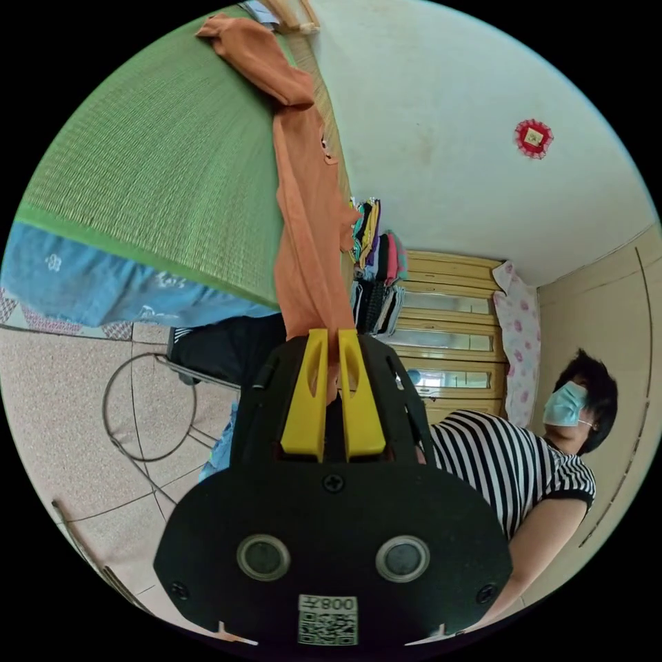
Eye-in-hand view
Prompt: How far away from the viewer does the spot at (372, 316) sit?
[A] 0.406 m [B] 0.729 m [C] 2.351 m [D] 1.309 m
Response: [D] 1.309 m

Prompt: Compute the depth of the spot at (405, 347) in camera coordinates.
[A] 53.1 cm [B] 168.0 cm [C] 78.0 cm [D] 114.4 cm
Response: [B] 168.0 cm

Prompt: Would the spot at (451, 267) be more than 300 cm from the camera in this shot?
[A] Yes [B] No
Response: [B] No

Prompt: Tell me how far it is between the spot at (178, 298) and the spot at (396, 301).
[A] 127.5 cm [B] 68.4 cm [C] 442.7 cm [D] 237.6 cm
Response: [A] 127.5 cm

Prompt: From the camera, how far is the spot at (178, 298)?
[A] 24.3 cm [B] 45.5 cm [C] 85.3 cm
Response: [A] 24.3 cm

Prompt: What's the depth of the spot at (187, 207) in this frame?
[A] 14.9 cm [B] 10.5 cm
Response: [A] 14.9 cm

